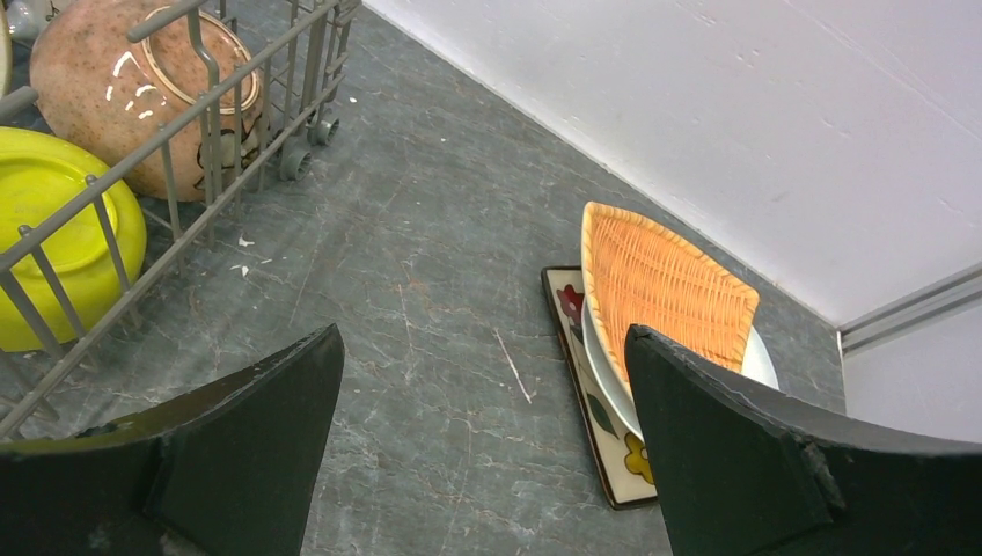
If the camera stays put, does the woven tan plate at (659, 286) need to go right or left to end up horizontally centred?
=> left
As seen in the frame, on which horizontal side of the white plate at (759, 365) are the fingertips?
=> left
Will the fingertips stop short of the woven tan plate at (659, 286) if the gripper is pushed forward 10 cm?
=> yes
